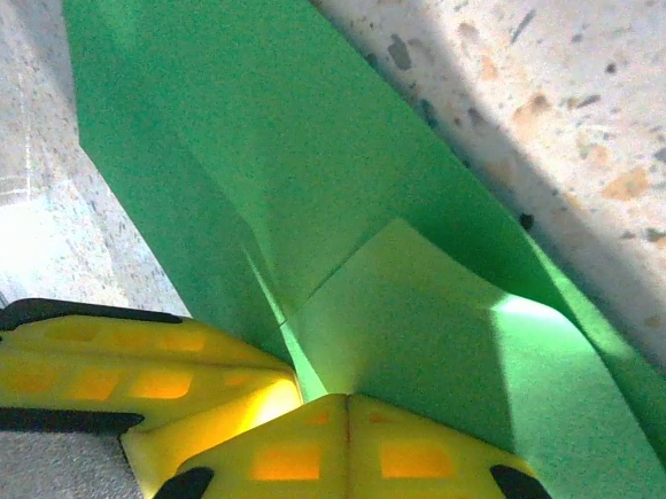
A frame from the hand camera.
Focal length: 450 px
For this image, determine the depth of the sheet at (x=262, y=145). [cm] Just the number. -> 8.9
Which has more distance from the camera: the point at (x=10, y=166) or the point at (x=83, y=121)? -> point at (x=10, y=166)
How far away does the point at (x=413, y=249) sit from the point where this was shot? [cm] Just the number. -> 6.9
